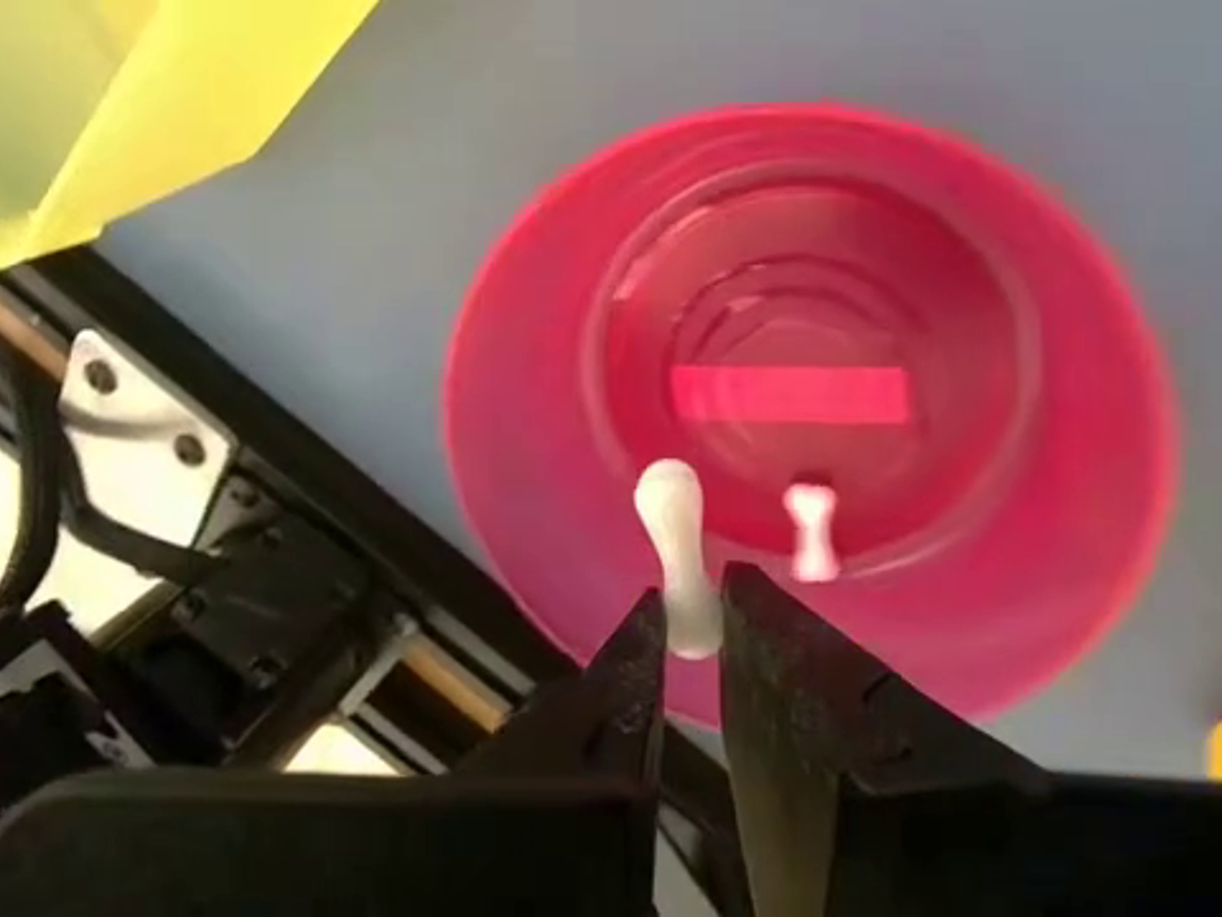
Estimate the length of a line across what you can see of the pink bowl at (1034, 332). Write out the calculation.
Real size ~ 11.5 cm
Edge pixels: (452, 342), (1174, 453)
Size in the image = sqrt((1174 - 452)**2 + (453 - 342)**2) = 730 px
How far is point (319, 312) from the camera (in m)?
0.214
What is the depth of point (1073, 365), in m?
0.146
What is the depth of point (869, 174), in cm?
15.2
